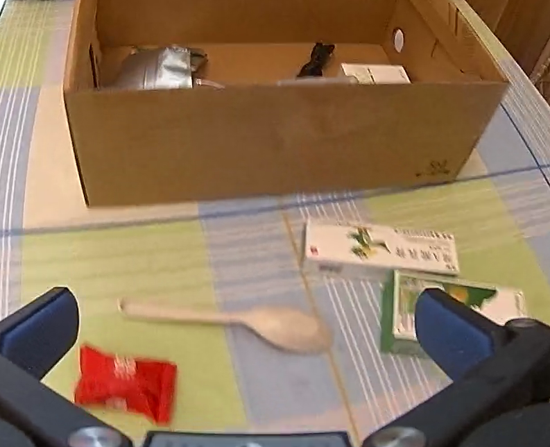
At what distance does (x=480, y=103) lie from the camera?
0.384 metres

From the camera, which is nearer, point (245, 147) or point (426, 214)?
point (245, 147)

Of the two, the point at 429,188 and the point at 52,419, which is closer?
the point at 52,419

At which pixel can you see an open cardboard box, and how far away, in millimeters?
[286, 135], 371 millimeters

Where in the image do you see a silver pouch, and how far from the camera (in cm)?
(157, 66), 41.0 cm

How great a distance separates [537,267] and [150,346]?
345 mm

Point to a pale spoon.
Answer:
[258,323]

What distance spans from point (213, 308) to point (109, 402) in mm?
106

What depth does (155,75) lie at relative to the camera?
0.402m

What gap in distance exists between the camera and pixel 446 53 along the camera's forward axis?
45.3 cm

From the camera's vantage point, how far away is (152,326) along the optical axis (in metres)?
0.359

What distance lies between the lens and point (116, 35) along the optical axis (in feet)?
1.630

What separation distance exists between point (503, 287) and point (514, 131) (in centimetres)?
21.1

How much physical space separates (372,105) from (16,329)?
0.308 m

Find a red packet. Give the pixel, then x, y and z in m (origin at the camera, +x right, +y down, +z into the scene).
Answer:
(125, 381), at (-0.093, 0.102, 0.309)

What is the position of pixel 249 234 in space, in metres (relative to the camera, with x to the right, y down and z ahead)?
(-0.021, 0.009, 0.417)

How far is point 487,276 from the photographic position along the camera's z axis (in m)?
0.426

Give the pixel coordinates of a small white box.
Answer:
[375, 72]

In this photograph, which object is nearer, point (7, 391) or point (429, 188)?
point (7, 391)

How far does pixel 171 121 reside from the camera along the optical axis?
1.094 ft

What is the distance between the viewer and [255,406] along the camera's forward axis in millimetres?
337

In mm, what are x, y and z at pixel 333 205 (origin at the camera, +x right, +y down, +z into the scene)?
(51, -15, 446)
